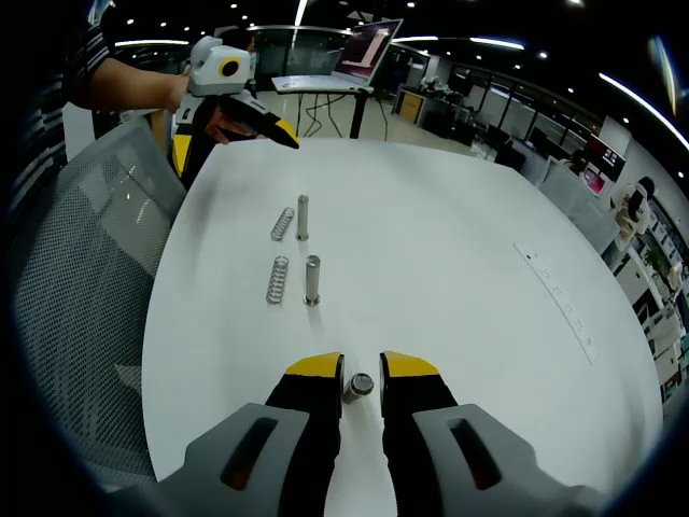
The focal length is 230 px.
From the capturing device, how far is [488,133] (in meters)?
3.743

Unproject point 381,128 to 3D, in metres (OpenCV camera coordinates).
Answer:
(0.460, -2.057, 3.270)

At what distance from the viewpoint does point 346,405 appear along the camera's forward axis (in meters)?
0.153

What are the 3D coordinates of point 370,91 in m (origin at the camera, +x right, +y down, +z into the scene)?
(0.048, -0.446, 0.500)

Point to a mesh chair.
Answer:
[97,279]

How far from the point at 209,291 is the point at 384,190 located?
1.079ft

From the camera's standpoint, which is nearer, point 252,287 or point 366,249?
point 252,287

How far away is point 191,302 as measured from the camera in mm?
187

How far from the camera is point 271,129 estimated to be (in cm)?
25.7

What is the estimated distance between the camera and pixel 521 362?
7.59 inches

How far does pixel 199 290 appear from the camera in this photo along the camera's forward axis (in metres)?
0.199

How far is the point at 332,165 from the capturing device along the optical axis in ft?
1.454

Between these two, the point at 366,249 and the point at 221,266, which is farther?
the point at 366,249

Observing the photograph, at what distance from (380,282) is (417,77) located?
224.43 inches

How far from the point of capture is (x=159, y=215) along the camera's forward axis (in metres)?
0.249

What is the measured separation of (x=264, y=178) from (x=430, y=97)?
4870 mm

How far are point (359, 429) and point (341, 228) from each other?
0.779 ft

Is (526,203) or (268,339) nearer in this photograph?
(268,339)
